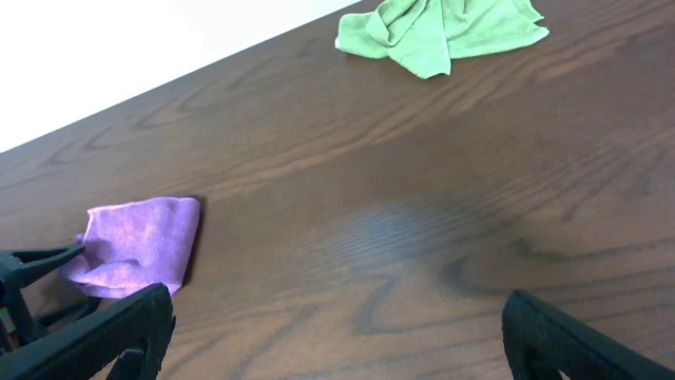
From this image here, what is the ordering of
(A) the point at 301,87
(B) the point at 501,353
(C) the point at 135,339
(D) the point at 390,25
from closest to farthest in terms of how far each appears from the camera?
(C) the point at 135,339, (B) the point at 501,353, (D) the point at 390,25, (A) the point at 301,87

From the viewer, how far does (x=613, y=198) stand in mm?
326

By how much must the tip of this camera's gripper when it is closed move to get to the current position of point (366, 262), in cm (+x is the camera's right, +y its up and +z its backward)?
(3.4, -4.3, -26.9)

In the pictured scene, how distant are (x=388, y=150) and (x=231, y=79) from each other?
35.5 cm

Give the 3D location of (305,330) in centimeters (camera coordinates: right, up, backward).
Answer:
(-2.9, -14.3, -34.4)

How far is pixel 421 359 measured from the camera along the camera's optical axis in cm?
30.1

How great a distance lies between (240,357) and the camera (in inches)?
13.70

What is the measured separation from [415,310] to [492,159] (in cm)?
19.1

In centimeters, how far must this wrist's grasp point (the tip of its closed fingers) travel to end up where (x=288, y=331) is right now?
28.0

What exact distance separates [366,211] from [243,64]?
0.414 meters

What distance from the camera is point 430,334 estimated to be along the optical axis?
12.19 inches

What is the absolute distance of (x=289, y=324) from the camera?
1.154 ft

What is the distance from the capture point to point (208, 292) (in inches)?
15.72

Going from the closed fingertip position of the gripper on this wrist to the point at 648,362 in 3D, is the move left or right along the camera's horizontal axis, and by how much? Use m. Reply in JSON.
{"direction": "right", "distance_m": 0.055}

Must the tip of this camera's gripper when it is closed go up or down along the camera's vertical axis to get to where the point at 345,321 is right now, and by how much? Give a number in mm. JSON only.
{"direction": "down", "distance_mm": 97}

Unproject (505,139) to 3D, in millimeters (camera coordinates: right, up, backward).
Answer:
(199, 56, -395)

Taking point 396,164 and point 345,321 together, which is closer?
point 345,321

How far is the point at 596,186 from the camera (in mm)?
337

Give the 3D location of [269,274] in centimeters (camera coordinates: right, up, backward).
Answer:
(-7.4, -9.8, -38.9)

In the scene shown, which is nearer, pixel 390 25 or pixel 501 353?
pixel 501 353

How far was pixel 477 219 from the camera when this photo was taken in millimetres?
355

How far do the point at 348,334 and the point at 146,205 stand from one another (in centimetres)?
30.3

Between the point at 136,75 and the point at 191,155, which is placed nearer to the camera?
the point at 191,155

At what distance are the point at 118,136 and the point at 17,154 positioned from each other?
0.270 metres

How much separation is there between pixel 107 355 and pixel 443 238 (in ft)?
1.071

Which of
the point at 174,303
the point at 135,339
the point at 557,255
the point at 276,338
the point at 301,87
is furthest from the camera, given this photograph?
the point at 301,87

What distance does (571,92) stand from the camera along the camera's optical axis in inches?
15.91
